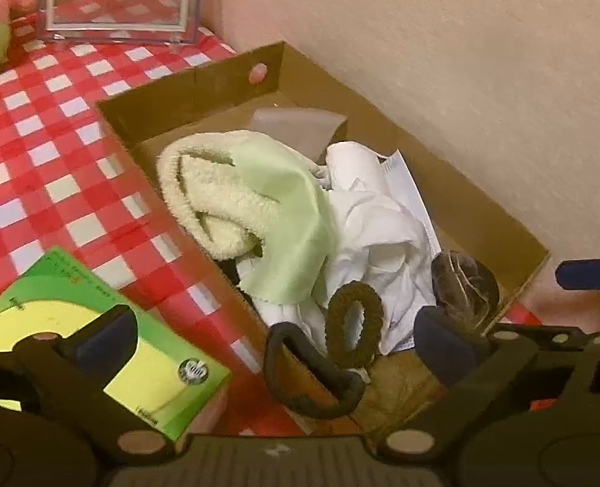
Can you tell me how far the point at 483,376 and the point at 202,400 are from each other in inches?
6.11

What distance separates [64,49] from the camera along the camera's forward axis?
0.487 m

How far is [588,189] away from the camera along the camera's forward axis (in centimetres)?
28.3

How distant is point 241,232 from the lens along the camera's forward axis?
288 mm

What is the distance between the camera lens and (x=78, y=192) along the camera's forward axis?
36.6cm

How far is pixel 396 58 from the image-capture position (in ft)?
1.211

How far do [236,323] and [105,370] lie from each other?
0.202 metres

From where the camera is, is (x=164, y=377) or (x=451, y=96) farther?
(x=451, y=96)

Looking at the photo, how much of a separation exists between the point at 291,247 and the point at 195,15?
15.12 inches

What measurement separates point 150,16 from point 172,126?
18.6 cm

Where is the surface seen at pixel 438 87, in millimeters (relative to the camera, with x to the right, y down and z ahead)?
(115, -126, 350)

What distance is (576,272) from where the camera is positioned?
240mm

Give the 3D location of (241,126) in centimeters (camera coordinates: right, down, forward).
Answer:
(-5.8, -11.6, 44.2)

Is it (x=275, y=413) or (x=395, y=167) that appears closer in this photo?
(x=275, y=413)

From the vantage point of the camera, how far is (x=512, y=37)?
278 mm

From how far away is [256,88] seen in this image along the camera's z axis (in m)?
0.461

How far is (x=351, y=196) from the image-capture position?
12.34 inches

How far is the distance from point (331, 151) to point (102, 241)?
197mm

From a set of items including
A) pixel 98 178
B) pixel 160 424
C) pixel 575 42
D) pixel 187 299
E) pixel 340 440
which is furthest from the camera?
pixel 98 178

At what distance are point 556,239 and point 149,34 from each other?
49.9 cm

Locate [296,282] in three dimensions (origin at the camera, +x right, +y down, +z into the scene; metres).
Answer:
(-0.002, 0.021, 0.255)

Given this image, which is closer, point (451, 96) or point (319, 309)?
point (319, 309)

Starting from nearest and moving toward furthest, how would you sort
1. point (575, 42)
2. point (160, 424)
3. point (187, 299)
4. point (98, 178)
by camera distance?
point (160, 424) → point (575, 42) → point (187, 299) → point (98, 178)
